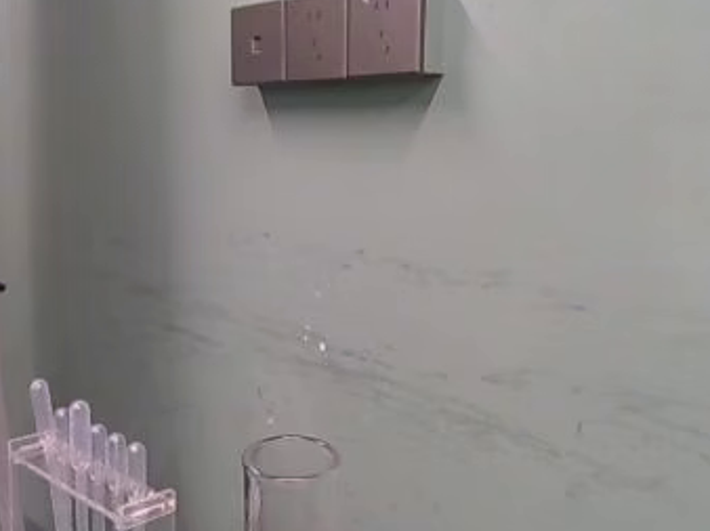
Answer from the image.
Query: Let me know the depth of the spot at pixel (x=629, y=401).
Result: About 71.0cm
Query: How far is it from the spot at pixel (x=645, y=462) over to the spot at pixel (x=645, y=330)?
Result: About 10.9cm
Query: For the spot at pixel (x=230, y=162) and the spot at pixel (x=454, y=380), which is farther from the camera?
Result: The spot at pixel (x=230, y=162)
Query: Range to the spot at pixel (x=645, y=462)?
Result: About 70.4cm
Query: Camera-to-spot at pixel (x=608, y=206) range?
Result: About 70.5cm
